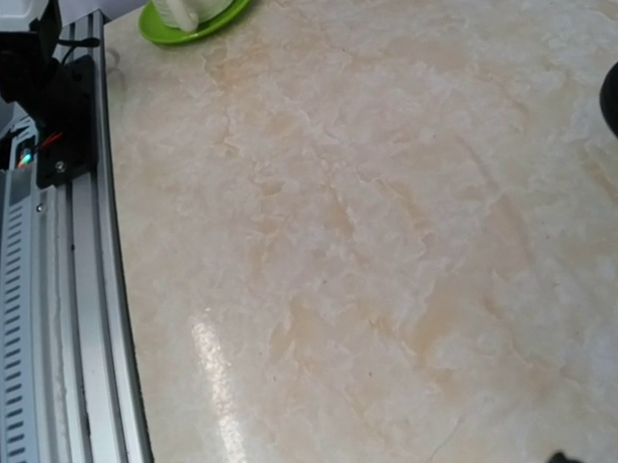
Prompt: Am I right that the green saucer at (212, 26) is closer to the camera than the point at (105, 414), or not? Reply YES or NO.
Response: NO

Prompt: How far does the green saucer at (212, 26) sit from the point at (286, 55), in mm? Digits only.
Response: 100

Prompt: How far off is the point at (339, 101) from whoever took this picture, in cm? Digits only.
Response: 45.6

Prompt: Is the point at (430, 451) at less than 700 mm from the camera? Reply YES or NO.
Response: YES

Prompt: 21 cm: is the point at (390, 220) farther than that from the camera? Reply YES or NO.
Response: YES

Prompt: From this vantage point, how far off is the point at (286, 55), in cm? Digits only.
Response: 50.8

